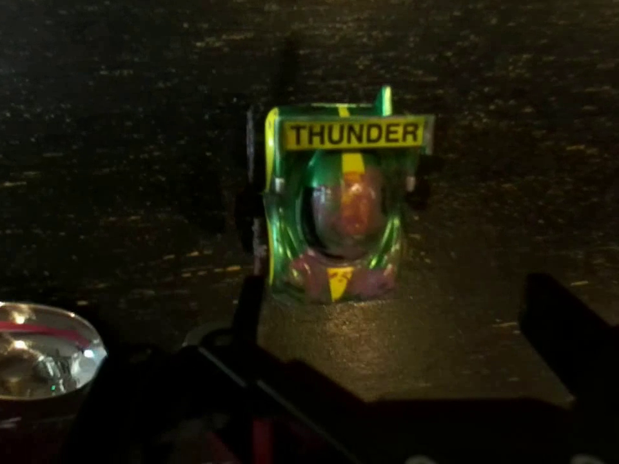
[INFO] far object the spot at (618, 178) vs the spot at (120, 66): spot at (618, 178)
[INFO] the spot at (535, 196) camera range (millimetres): 217
[INFO] the spot at (127, 334) depth (from camera) (millimetres): 201
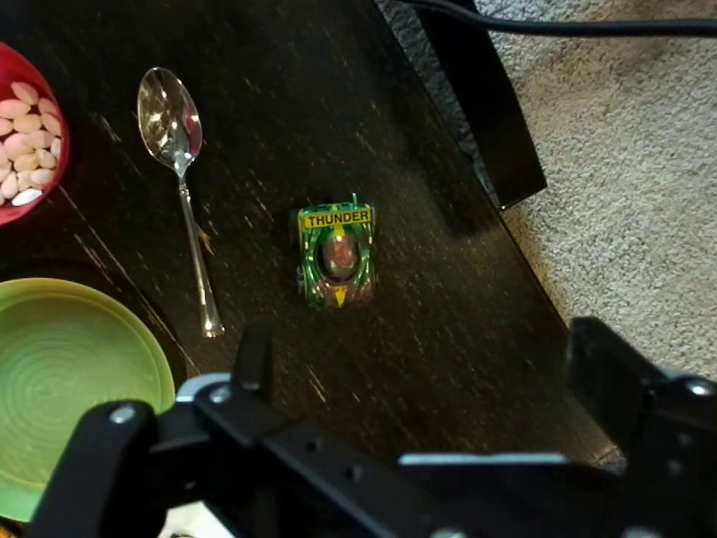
[INFO] far object the carpet at (659, 187) vs the spoon at (193, 232): carpet
[INFO] the car at (337, 256) camera range (millimetres): 379
[INFO] the plate at (39, 373) depth (from camera) (millimetres): 396
